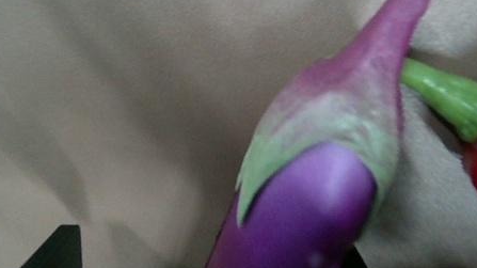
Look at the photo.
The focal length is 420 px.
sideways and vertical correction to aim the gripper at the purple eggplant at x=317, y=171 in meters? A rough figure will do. right by 0.03, up by 0.05
